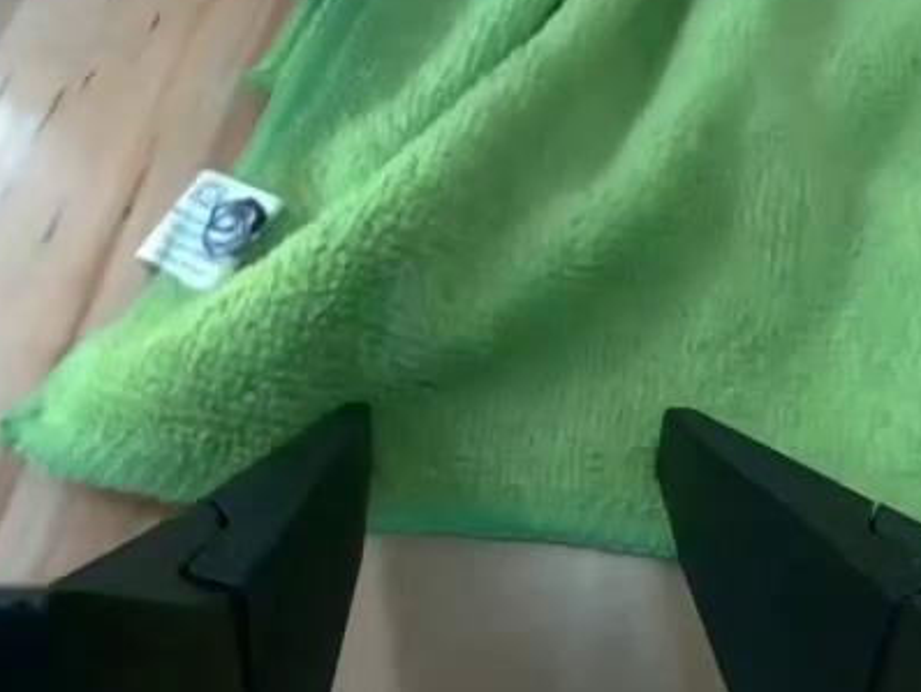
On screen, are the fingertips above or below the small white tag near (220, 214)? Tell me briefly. In the image, the fingertips are below the small white tag near (220, 214).
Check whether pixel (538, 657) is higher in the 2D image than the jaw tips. No.
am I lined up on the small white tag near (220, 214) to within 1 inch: No
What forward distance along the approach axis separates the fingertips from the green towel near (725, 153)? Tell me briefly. Around 1 inch to go.
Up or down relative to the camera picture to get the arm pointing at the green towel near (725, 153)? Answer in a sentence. That's a move up.
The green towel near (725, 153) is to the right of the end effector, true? Yes
